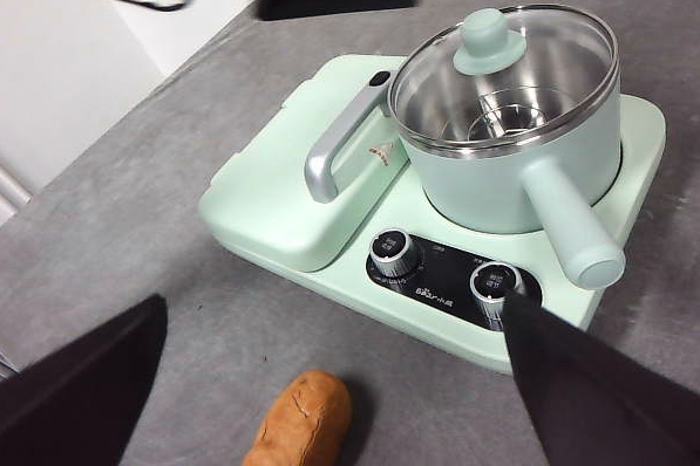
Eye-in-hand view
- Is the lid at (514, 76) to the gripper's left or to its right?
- right
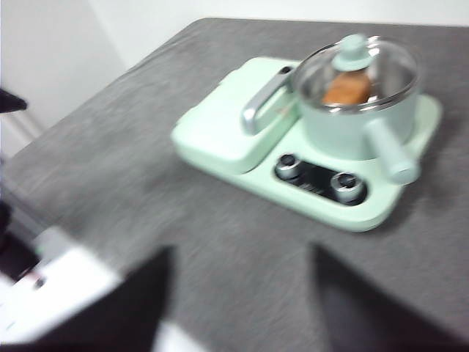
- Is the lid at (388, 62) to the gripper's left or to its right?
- right
